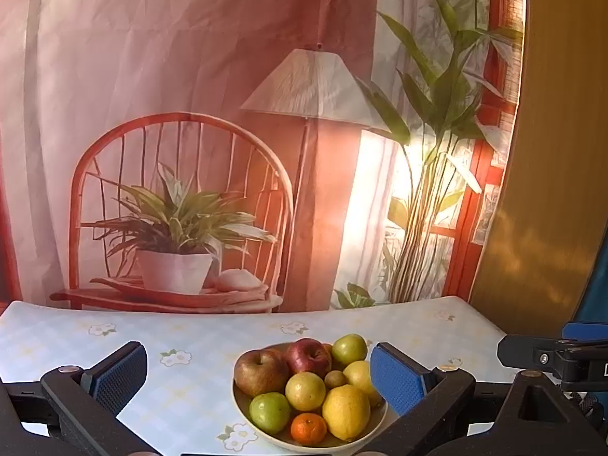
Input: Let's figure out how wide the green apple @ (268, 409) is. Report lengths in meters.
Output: 0.045m
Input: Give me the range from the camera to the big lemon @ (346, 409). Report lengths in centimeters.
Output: 39.4cm
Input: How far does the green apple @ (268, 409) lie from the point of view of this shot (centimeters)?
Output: 40.0cm
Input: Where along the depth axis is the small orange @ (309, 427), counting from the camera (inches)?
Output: 15.2in
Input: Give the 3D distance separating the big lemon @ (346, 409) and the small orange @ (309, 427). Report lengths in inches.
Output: 1.8in
